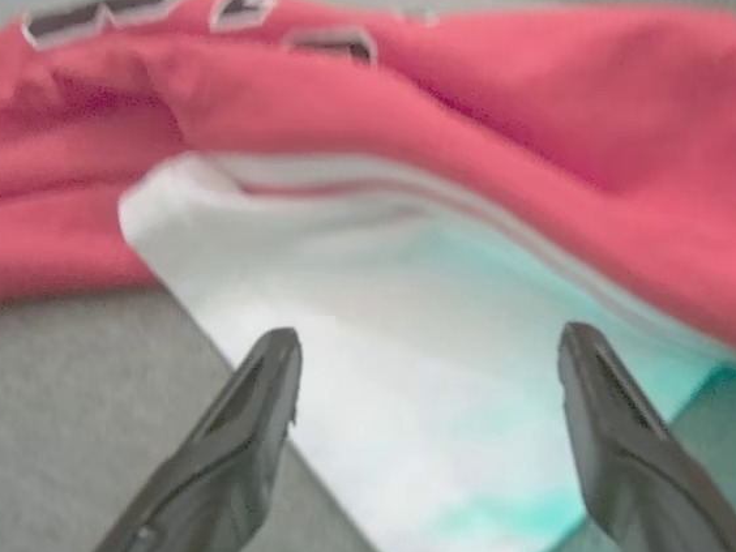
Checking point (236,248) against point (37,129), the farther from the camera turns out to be point (37,129).
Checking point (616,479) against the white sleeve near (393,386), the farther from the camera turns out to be the white sleeve near (393,386).
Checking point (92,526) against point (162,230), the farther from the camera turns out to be point (162,230).
